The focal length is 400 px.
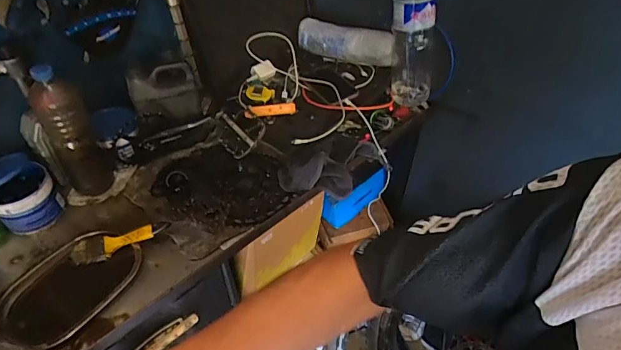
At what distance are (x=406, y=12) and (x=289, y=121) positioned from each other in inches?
12.74

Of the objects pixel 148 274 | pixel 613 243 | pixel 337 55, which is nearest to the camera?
pixel 613 243

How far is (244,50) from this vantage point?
3.028ft

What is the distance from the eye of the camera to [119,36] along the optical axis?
0.768 meters

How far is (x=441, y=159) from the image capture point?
113.2 centimetres

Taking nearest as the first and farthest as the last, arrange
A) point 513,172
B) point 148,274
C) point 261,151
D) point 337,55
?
point 148,274 < point 261,151 < point 337,55 < point 513,172

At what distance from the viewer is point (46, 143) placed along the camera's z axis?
71.1cm

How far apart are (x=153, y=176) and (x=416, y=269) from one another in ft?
2.167

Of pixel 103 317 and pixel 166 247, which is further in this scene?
pixel 166 247

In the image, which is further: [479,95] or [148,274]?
[479,95]

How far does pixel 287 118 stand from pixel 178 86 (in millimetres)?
234

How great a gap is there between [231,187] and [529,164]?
83.6 cm

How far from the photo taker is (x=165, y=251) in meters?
0.719

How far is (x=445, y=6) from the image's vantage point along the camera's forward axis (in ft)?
2.469

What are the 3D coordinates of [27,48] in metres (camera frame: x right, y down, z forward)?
(-0.473, -0.210, 0.670)

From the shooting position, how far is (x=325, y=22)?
3.270 ft

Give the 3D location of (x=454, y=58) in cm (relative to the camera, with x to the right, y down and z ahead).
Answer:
(28.5, -23.1, 79.8)

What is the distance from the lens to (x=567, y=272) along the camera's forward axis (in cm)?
23.9

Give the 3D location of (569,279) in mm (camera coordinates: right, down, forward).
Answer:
(153, 62, 238)

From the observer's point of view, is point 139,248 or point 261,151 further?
point 261,151

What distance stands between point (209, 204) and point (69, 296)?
0.548 m

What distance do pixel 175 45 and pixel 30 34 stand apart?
10.12 inches

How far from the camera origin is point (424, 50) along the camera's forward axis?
2.902 ft
